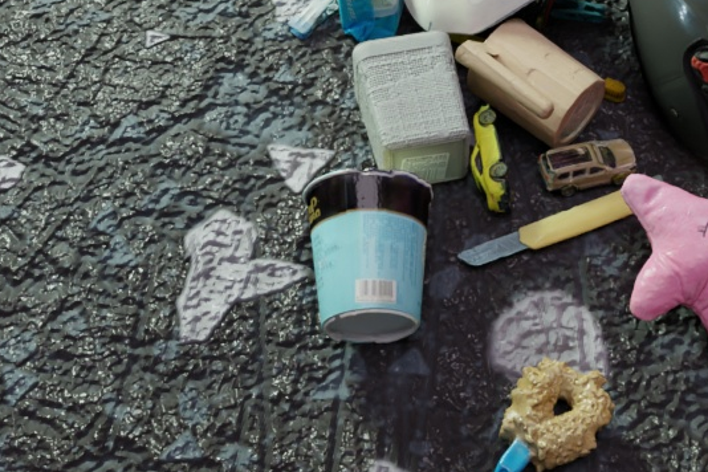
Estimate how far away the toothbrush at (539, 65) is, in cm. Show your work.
Opposite edges: (470, 39), (587, 123)
True span across the view ≈ 14.2 cm
Span in pixels = √((587 - 470)² + (123 - 39)²) = 144 px
Focal length ≈ 1220 px
Distance from the camera = focal length · true span / span in pixels = 1220 · 14.2 / 144 = 120.3 cm
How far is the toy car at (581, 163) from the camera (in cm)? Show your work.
Opposite edges: (540, 174), (635, 156)
True span across the view ≈ 8.8 cm
Span in pixels = √((635 - 540)² + (174 - 156)²) = 97 px
Distance from the camera = focal length · true span / span in pixels = 1220 · 8.8 / 97 = 110.7 cm
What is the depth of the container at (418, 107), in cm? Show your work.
Opposite edges: (397, 36), (429, 183)
True span across the view ≈ 13.6 cm
Span in pixels = √((429 - 397)² + (183 - 36)²) = 150 px
Distance from the camera = focal length · true span / span in pixels = 1220 · 13.6 / 150 = 110.6 cm
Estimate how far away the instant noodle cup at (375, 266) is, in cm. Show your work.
Opposite edges: (368, 170), (368, 342)
True span across the view ≈ 14.2 cm
Span in pixels = 342 - 170 = 172 px
Distance from the camera = focal length · true span / span in pixels = 1220 · 14.2 / 172 = 100.7 cm
